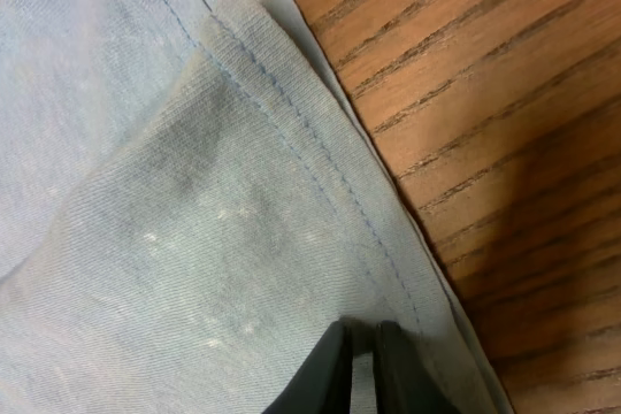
Please tell me the depth of the grey cloth located at <207, 230> as seen from the camera. Answer: 10.4 centimetres
The grey cloth located at <207, 230> — how much sideways and how much up or down to line up? Answer: 4.3 centimetres to the left / 2.1 centimetres up
